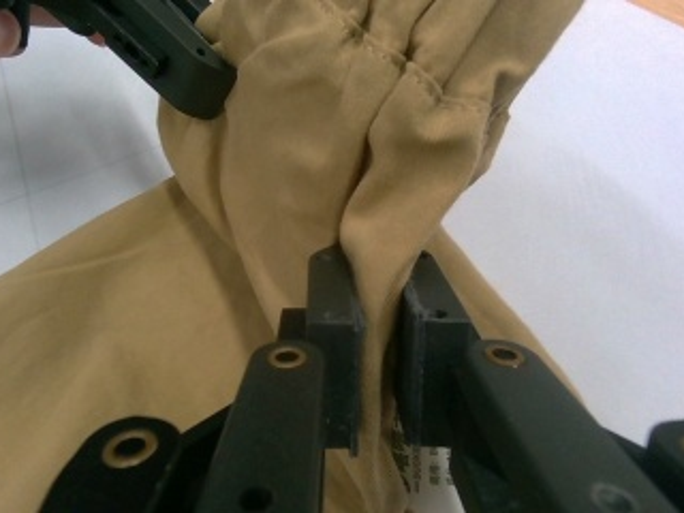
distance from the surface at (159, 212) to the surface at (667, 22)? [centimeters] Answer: 33.9
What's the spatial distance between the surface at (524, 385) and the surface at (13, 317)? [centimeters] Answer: 18.5
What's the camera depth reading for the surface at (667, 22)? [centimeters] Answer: 30.9
